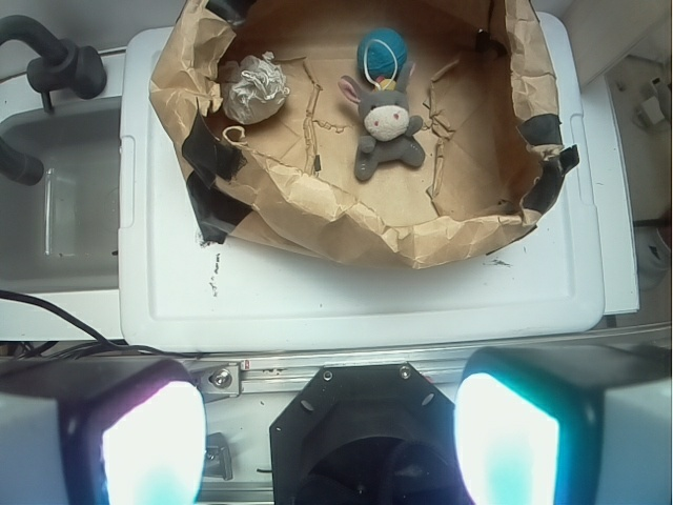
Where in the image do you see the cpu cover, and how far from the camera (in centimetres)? no cpu cover in view
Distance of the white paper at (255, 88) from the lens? 25.7 cm
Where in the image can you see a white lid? (347, 300)
